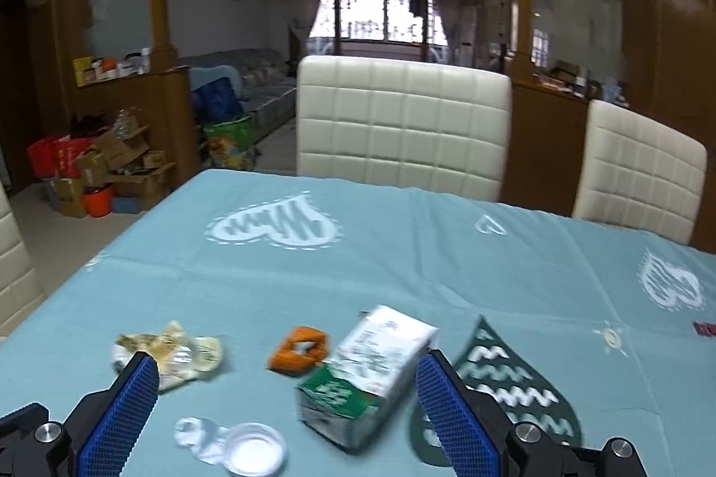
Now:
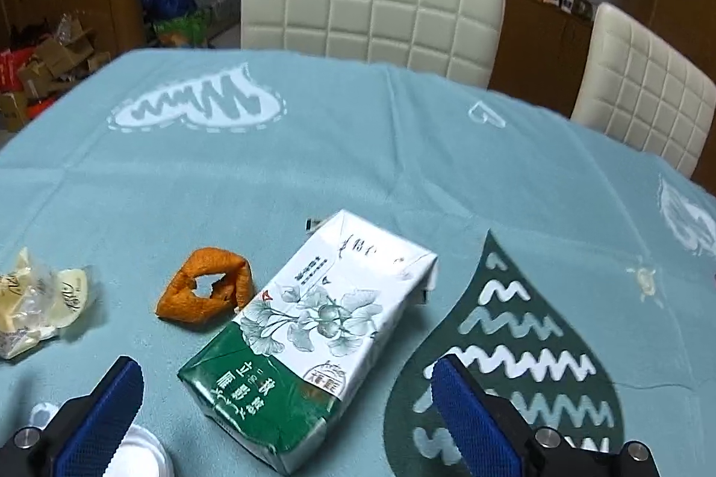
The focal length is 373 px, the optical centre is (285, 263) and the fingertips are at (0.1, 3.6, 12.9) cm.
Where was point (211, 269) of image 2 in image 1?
[305, 338]
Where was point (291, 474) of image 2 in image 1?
[353, 449]
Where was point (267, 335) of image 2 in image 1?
[341, 369]
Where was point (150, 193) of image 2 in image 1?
[253, 293]
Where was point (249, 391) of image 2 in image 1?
[332, 394]
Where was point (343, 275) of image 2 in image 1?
[383, 340]
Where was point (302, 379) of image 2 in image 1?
[361, 389]
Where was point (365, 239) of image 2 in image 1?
[395, 321]
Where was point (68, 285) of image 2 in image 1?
[205, 347]
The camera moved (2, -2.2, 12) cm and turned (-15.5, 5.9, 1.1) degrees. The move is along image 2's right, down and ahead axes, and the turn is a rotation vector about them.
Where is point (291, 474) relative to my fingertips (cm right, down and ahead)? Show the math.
Match in image 1: (353, 449)
Lens distortion: large, but it has little effect on this depth
With the camera's turn undone = (353, 449) rotated by (15.5, -5.9, -1.1) degrees = (312, 333)
Disparity in y = 333 − 474 = -141 px
Pixels from centre = 333 − 263 = 70 px
Depth = (focal length × move down − pixels from centre × move ahead) ÷ disparity = (373 × (-2.2) − 70 × 12) ÷ (-141) = (-820.6 − 840) ÷ (-141) = -1660.6 ÷ (-141) = 11.8 cm
Right of the camera ≈ 0.2 cm
Down from the camera ≈ 7.6 cm
From the fingertips = (right, down, depth) − fingertips = (0.2, 7.6, 11.8) − (0.1, 3.6, 12.9) = (0.1, 4.0, -1.1) cm
Would the fingertips close on that exact spot? no
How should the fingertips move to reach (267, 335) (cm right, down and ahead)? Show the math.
Match in image 1: (341, 369)
Lens distortion: too large to triangulate
Estimated depth ≈ 12.8 cm
Right of the camera = (x − centre x) × depth ÷ focal length = (267 − 285) × 12.8 ÷ 373 = -0.6 cm
Down from the camera = (y − centre y) × depth ÷ focal length = (335 − 263) × 12.8 ÷ 373 = 2.5 cm
From the fingertips = (right, down, depth) − fingertips = (-0.6, 2.5, 12.8) − (0.1, 3.6, 12.9) = (-0.7, -1.1, -0.1) cm
Would the fingertips close on that exact spot? maybe
